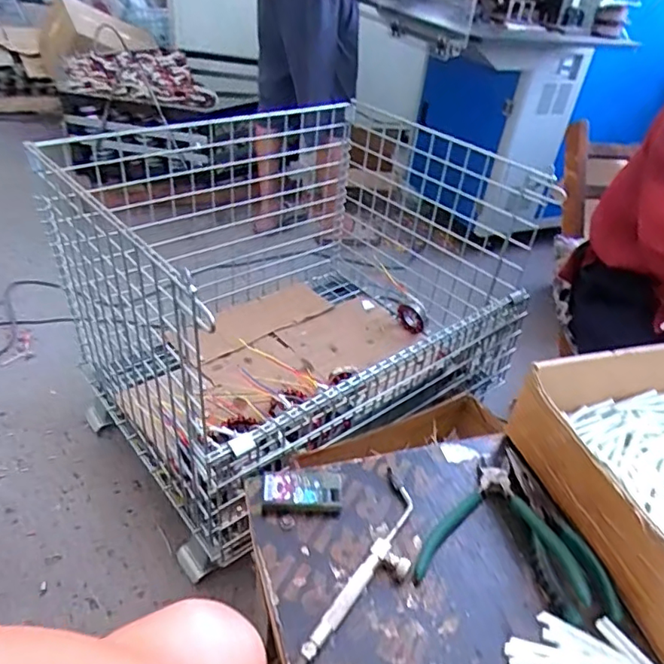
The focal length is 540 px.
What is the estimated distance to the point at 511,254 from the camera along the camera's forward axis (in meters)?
1.20

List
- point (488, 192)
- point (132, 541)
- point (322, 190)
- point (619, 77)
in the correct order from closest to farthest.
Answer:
1. point (132, 541)
2. point (488, 192)
3. point (322, 190)
4. point (619, 77)

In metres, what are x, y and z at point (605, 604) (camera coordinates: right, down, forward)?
(0.209, 0.208, 0.412)

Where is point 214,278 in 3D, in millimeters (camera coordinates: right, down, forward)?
(-311, -140, 1422)

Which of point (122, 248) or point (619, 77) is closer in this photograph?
point (122, 248)

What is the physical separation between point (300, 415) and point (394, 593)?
0.44 meters

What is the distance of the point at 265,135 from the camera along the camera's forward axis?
1.25 metres

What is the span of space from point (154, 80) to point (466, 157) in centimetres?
160.2

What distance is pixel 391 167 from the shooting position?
1.40 m

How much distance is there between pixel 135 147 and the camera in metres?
1.90

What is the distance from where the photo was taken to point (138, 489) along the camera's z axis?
1114 millimetres

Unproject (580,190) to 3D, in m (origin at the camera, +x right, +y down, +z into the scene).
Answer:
(0.518, -0.297, 1.127)

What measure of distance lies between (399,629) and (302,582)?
0.08 m

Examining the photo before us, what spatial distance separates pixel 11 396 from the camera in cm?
133.5

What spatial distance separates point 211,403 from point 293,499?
0.68m

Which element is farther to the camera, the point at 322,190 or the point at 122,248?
the point at 322,190

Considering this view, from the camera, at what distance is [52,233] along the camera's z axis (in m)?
1.06

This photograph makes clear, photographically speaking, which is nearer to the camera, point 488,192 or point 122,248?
point 122,248

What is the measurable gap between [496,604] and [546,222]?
90.9cm

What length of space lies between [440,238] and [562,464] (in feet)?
2.92

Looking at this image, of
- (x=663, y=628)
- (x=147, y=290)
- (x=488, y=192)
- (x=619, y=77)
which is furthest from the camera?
(x=619, y=77)

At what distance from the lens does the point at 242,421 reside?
1.02 metres

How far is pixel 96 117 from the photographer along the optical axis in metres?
2.08
